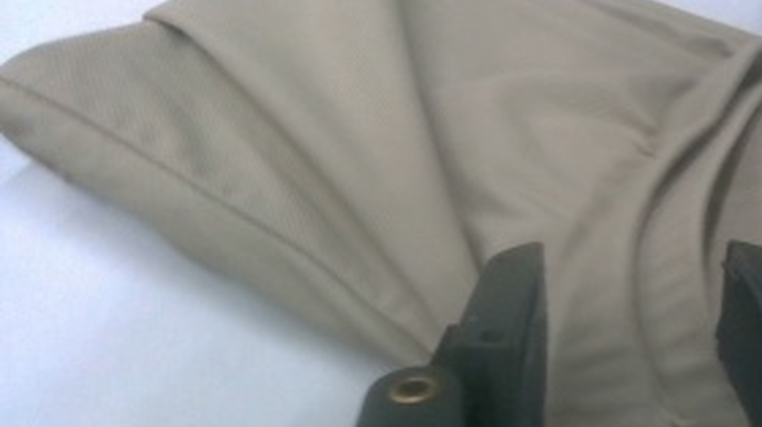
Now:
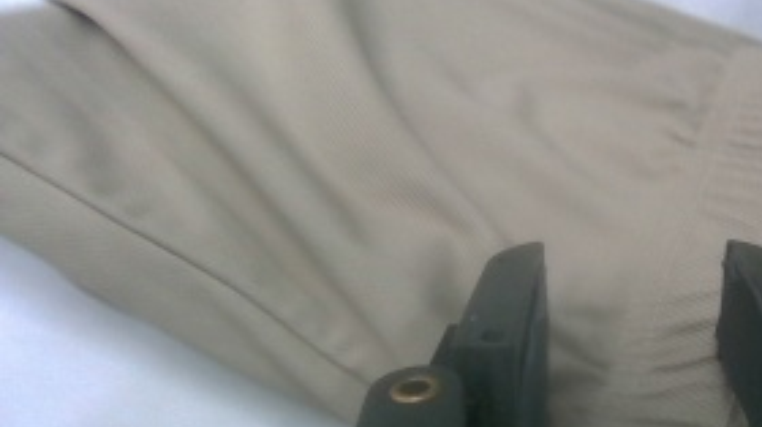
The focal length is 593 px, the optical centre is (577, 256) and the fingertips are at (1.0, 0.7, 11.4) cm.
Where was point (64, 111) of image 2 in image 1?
[168, 108]
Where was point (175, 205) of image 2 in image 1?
[255, 185]
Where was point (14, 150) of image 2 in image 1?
[135, 141]
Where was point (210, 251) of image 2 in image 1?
[288, 225]
